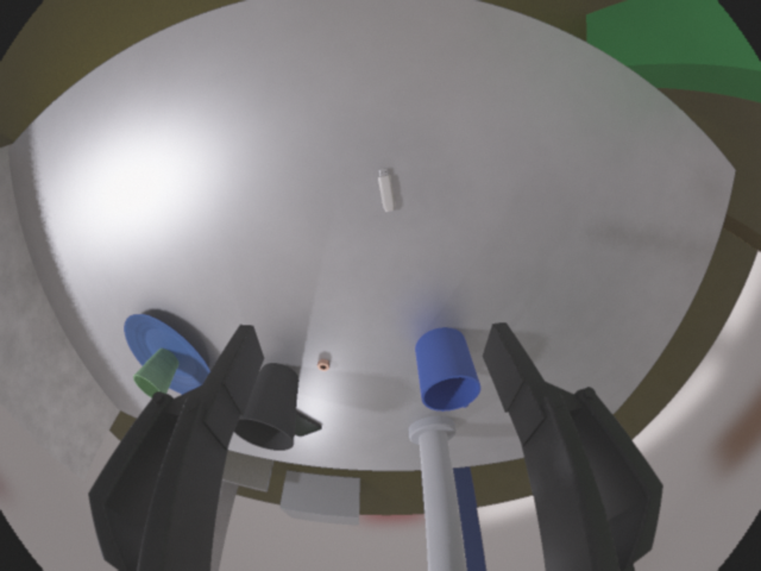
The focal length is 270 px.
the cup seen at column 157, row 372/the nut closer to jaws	The nut
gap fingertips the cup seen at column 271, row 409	26.8 centimetres
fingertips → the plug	17.7 centimetres
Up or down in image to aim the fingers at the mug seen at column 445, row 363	Down
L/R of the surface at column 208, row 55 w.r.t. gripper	Left
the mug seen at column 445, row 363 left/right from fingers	Right: 7.8 centimetres
